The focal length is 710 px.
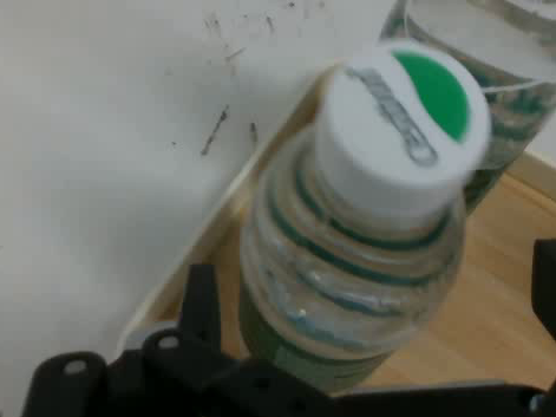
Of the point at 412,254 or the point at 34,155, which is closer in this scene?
the point at 412,254

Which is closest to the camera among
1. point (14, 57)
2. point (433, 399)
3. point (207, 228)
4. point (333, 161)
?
point (433, 399)

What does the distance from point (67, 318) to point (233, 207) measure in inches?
3.45

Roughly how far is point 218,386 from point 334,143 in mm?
50

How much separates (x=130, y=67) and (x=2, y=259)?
0.12 m

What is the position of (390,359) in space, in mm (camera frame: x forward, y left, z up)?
(317, -49, -66)

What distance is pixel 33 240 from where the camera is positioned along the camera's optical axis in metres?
0.32

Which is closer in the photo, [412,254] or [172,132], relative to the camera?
[412,254]

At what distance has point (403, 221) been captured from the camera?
0.15m

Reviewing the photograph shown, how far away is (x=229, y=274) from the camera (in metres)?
0.33

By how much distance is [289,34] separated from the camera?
379mm

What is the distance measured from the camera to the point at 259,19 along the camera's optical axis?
38.2cm

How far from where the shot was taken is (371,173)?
5.23 inches

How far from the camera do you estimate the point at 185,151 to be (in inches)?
13.70

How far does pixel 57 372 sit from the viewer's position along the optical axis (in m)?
0.13

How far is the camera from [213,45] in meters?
0.37

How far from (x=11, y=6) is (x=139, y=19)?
0.07 metres

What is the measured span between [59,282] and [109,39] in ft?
0.43

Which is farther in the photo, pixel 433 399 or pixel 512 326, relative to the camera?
pixel 512 326

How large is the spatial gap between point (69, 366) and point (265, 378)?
0.04 metres

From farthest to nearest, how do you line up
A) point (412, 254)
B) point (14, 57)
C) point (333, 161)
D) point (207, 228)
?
point (14, 57), point (207, 228), point (412, 254), point (333, 161)

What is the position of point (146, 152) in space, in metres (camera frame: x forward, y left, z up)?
(0.346, 0.064, 0.027)

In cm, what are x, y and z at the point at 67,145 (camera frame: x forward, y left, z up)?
(34.3, 10.2, 3.0)
